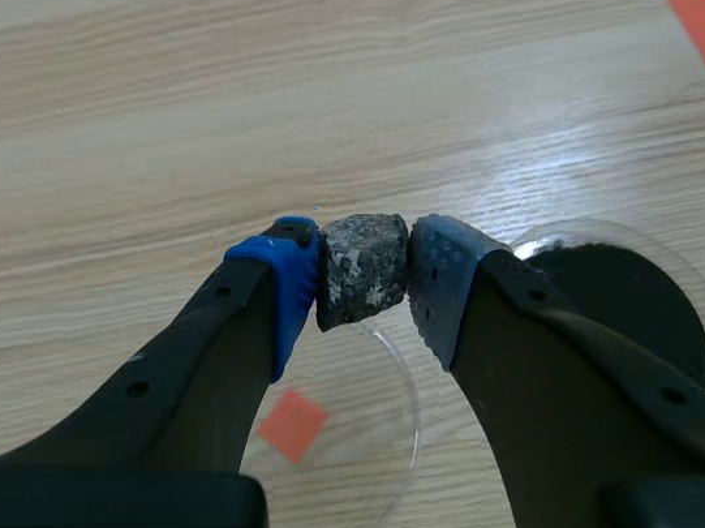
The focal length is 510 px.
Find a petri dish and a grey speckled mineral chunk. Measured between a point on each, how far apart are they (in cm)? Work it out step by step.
Petri dish: pixel (344, 488), depth ≈ 18.2 cm
Grey speckled mineral chunk: pixel (364, 275), depth ≈ 14.1 cm
Offset across the image ≈ 7.9 cm
Depth offset = 18.2 - 14.1 = 4.1 cm
Total distance = √(offset across the image² + depth offset²) = √(7.9² + 4.1²) = 8.9 cm
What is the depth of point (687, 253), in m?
0.205
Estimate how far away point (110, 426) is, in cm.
7.0
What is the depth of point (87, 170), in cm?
24.4
